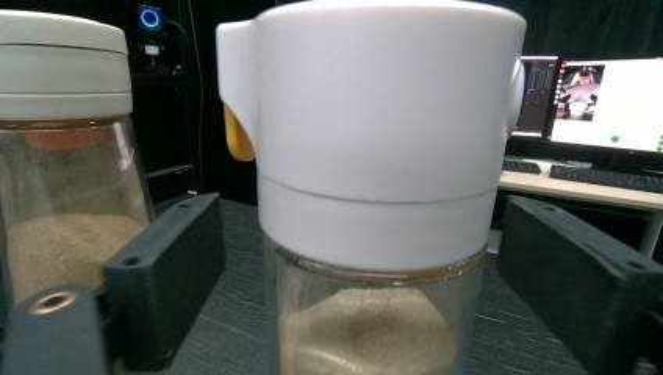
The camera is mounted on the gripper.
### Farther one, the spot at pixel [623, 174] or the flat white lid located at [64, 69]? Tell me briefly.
The spot at pixel [623, 174], I'd say.

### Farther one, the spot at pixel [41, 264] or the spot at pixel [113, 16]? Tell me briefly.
The spot at pixel [113, 16], I'd say.

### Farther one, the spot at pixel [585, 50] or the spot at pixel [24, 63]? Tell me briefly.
The spot at pixel [585, 50], I'd say.

